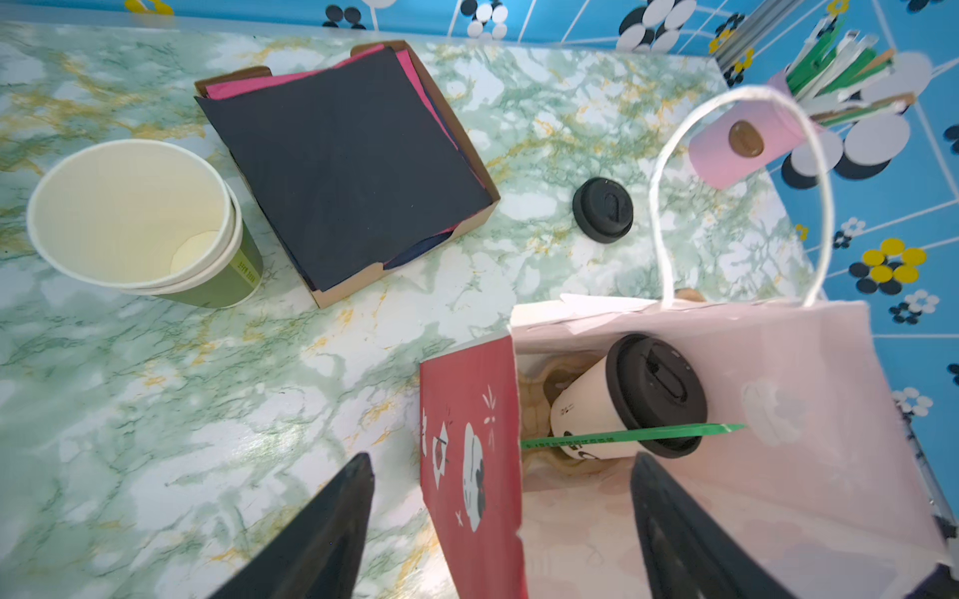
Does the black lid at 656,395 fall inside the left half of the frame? no
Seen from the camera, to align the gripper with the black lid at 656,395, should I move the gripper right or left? right
